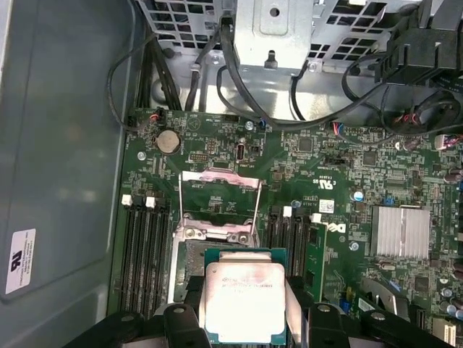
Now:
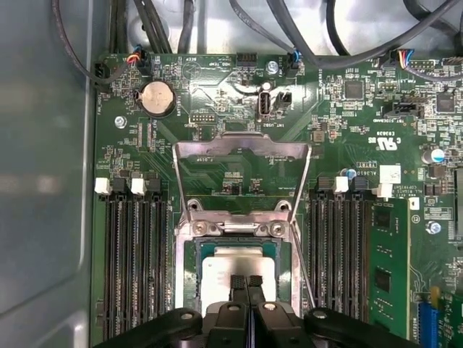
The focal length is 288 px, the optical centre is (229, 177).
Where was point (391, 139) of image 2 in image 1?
[329, 181]
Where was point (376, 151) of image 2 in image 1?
[318, 189]
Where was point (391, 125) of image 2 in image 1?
[330, 171]
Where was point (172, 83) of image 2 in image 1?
[179, 131]
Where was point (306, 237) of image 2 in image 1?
[263, 246]
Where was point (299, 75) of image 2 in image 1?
[268, 132]
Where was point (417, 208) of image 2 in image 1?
[344, 231]
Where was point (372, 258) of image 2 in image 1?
[306, 263]
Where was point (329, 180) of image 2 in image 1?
[280, 207]
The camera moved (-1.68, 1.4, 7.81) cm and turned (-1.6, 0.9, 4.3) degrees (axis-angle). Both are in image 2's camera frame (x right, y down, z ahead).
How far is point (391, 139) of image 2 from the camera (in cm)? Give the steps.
In image 1: (329, 181)
Lens distortion: small
With the camera's turn undone = (329, 181) rotated by (1.6, -0.9, -4.3) degrees = (324, 166)
Shift in x = 324 - 391 = -67 px
Pixels from centre = 324 - 229 = 95 px
Depth = (focal length · move right - pixels from centre · move ahead) / shift = (288 · (-1.68) - 95 · 7.81) / (-67) = (-483.84 - 741.95) / (-67) = -1225.79 / (-67) = 18.3 cm
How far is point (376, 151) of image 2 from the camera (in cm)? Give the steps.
In image 1: (318, 189)
Lens distortion: small
With the camera's turn undone = (318, 189) rotated by (1.6, -0.9, -4.3) degrees = (313, 174)
Shift in x = 313 - 376 = -63 px
Pixels from centre = 313 - 229 = 84 px
Depth = (focal length · move right - pixels from centre · move ahead) / shift = (288 · (-1.68) - 84 · 7.81) / (-63) = (-483.84 - 656.04) / (-63) = -1139.88 / (-63) = 18.1 cm
